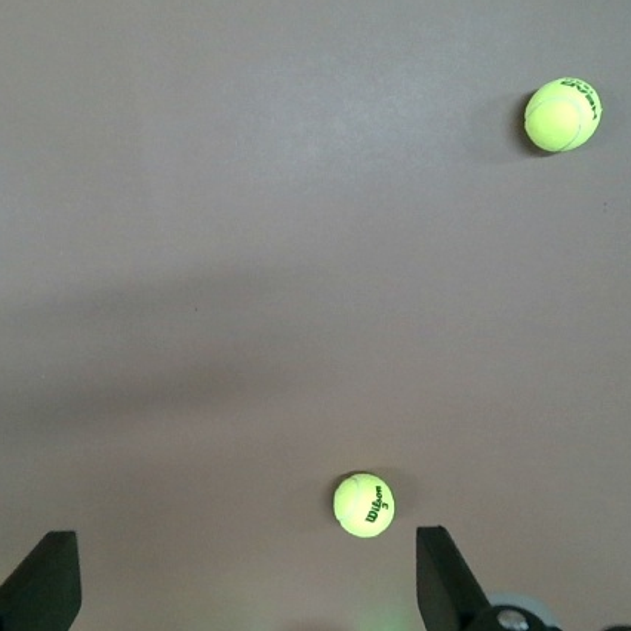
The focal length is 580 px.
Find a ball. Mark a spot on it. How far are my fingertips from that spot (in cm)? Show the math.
Where the fingertips would meet: pixel (248, 536), depth ≈ 16.4 cm
Ball: pixel (565, 110), depth ≈ 52.7 cm
Forward = object depth − fingertip depth = 52.7 − 16.4 = 36.3 cm
Right of the fingertips ≈ 26.9 cm
Down from the fingertips ≈ -26.2 cm
Straight-line distance = √(forward² + right² + down²) = √(36.3² + 26.9² + (-26.2)²) = 52.2 cm
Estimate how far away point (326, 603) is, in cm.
72.2
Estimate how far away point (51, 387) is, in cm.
64.7
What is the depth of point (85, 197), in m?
0.594
